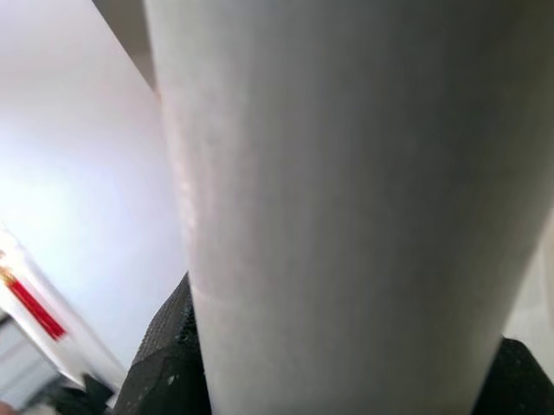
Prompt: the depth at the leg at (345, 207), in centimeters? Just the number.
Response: 4.7

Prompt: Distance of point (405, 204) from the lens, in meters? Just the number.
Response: 0.047

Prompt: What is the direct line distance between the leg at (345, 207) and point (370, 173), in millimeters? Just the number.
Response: 6

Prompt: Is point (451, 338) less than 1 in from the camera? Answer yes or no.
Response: no

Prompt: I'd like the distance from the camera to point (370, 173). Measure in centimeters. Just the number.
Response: 4.5

